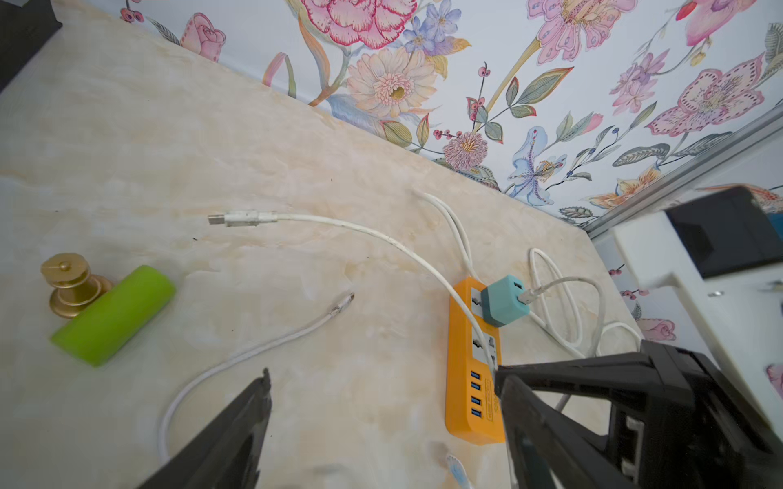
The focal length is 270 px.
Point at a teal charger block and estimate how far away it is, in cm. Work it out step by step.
Pixel: (504, 309)
Endpoints: (482, 312), (525, 291)
Size in pixels = √((525 − 482)² + (312 − 291)²) = 48 px
Real size ≈ 5.2 cm
Distance = focal length × real size ÷ size in pixels = 270 × 5.2 ÷ 48 = 29.2 cm
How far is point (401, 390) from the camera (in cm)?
26.1
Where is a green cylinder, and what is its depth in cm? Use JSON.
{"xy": [96, 333], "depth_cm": 16.5}
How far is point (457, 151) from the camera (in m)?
0.548
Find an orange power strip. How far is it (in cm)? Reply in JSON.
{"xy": [474, 420], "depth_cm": 24.4}
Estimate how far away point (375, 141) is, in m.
0.461
